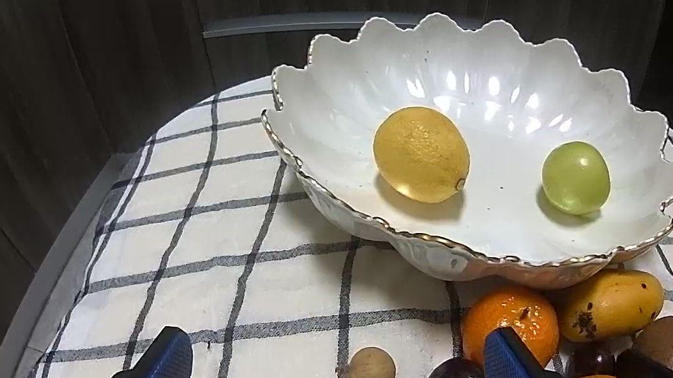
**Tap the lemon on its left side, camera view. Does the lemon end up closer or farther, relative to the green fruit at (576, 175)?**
closer

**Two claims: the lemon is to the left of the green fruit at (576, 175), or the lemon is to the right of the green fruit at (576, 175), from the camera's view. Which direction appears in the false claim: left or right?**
right

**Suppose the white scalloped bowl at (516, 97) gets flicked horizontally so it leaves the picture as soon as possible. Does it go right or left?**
right

